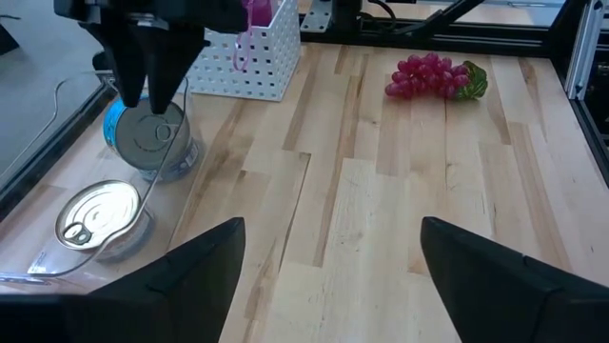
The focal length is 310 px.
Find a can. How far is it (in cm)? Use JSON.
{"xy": [100, 213], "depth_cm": 32.9}
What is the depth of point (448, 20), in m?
0.516
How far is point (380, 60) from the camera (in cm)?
54.9
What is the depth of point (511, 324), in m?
0.067
